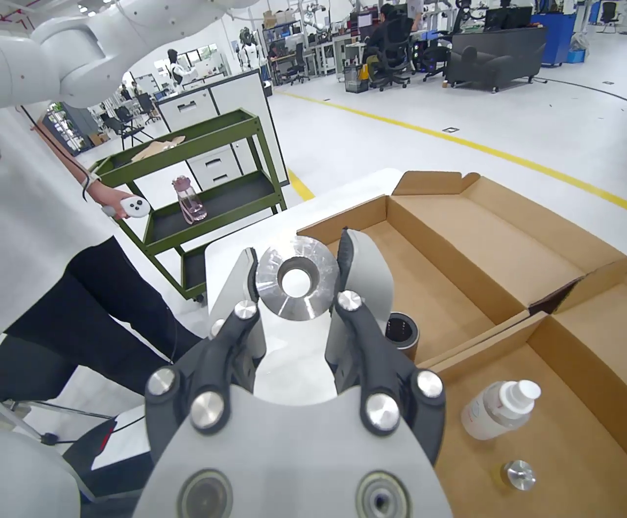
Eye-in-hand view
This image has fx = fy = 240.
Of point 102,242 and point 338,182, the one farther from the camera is point 338,182.
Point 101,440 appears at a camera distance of 0.57m.
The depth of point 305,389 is 0.34m.
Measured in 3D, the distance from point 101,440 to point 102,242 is 0.53m.
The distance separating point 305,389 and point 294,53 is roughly 7.50m.
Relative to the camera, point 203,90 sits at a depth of 1.63m.
